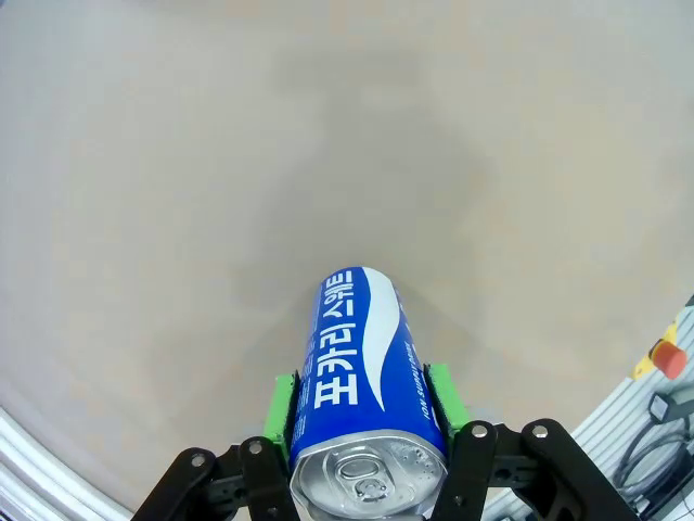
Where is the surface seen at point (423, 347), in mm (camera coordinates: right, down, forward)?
(45, 44, 255)

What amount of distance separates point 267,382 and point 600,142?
10.96 inches

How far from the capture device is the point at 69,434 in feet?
0.88

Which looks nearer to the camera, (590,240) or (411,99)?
(411,99)

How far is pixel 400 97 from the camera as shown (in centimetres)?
20.2

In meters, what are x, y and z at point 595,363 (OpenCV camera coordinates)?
(0.194, 0.066, 0.271)

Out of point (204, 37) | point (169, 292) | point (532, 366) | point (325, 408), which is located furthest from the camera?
point (532, 366)

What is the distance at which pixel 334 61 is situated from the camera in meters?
0.19

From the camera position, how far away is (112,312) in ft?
0.76

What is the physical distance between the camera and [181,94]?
0.634ft

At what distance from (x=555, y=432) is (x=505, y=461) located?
18 millimetres

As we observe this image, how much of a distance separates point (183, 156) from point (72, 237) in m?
0.10

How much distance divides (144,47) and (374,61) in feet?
0.45

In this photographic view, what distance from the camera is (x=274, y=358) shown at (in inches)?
9.86

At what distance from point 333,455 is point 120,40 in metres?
0.25

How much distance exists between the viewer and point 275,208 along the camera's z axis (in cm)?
21.9

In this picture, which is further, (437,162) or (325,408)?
(437,162)

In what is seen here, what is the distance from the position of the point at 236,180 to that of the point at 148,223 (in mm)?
63

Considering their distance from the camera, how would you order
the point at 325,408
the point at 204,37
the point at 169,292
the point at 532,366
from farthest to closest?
the point at 532,366 → the point at 169,292 → the point at 204,37 → the point at 325,408

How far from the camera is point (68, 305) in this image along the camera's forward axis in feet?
0.75

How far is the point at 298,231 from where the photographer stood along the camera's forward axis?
22.4 cm

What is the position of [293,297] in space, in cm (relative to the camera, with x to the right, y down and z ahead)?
(-3.8, 1.0, 23.7)

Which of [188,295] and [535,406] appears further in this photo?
[535,406]
